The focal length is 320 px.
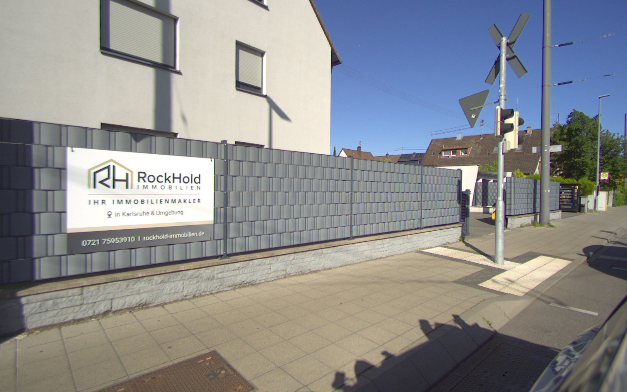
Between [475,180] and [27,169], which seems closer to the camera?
[27,169]

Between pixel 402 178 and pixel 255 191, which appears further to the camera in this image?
pixel 402 178

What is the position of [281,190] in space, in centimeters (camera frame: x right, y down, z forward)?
(-42, -2, 484)

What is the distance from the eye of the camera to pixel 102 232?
130 inches

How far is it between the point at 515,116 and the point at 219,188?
19.8 ft

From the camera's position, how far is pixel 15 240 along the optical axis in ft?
9.40

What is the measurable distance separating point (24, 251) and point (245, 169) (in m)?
2.40

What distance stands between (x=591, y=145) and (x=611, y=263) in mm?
32971

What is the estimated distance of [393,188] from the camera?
6.78 meters

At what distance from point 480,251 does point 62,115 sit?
377 inches

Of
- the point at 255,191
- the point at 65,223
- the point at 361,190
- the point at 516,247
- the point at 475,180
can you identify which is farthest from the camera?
the point at 475,180

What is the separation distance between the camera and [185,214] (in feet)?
12.8

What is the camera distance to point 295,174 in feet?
16.4

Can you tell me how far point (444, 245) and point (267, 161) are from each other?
5.43 metres

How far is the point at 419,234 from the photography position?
744 centimetres

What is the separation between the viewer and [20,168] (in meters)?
2.88

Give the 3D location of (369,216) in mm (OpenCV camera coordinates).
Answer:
(1171, 456, 6279)

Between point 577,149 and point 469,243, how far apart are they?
34437 millimetres

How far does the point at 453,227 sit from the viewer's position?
855 centimetres

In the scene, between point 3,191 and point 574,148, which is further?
point 574,148

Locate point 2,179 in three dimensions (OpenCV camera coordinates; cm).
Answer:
(-268, -10, 283)

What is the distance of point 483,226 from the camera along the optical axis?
12.0 meters

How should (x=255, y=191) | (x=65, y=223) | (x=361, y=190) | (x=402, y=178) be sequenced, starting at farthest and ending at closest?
(x=402, y=178) → (x=361, y=190) → (x=255, y=191) → (x=65, y=223)
